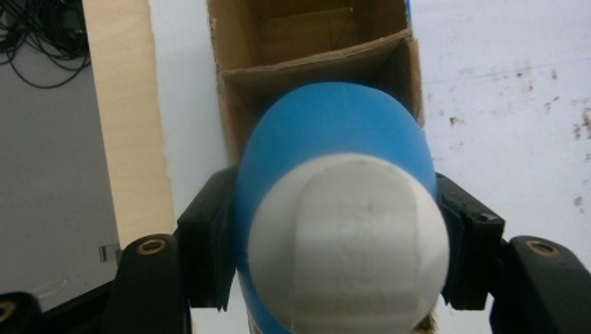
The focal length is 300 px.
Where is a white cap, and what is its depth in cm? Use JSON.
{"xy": [350, 248], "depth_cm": 5.6}
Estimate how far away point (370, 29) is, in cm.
24.0
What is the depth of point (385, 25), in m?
0.190
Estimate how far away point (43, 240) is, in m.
1.091
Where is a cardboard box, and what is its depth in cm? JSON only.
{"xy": [292, 43], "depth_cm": 31.0}
